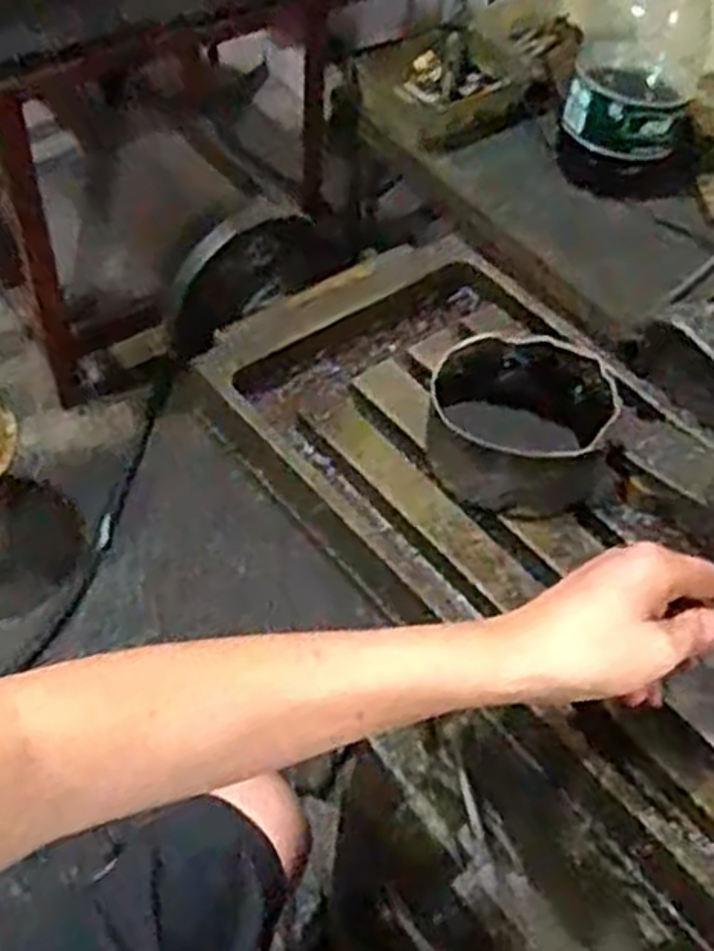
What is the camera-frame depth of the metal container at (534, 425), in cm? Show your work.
Edge pixels: (427, 413), (619, 413)
True span across the line of sight ~ 11.8 cm
Span in the image = 619 - 427 = 192 px
Focal length ~ 1010 px
Distance from the camera = focal length * true span / span in the image = 1010 * 11.8 / 192 = 62.1 cm
